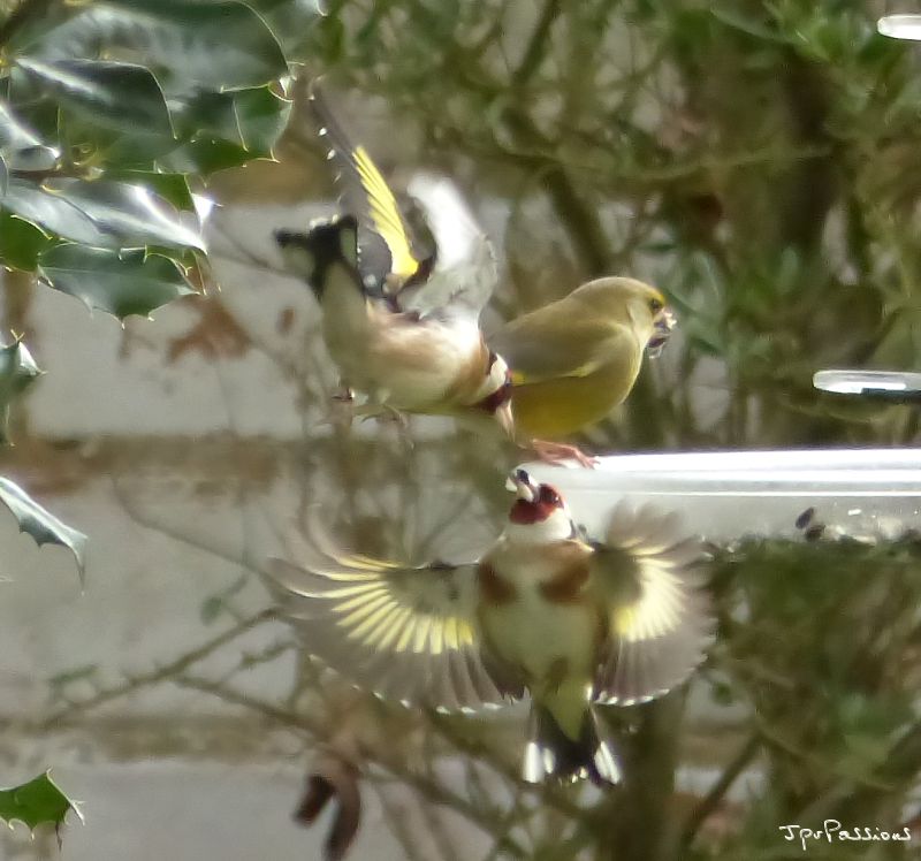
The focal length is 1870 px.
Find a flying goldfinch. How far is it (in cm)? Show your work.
Pixel: (515, 622)
Opposite edges: (290, 615), (712, 629)
Apparent size = √((712 - 290)² + (629 - 615)²) = 422 px
Physical size ≈ 17.0 cm
Distance = focal length · physical size / apparent size = 1870 · 17.0 / 422 = 75.3 cm
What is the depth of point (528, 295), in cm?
94.3
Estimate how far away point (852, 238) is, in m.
0.92
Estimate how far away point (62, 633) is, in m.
0.97
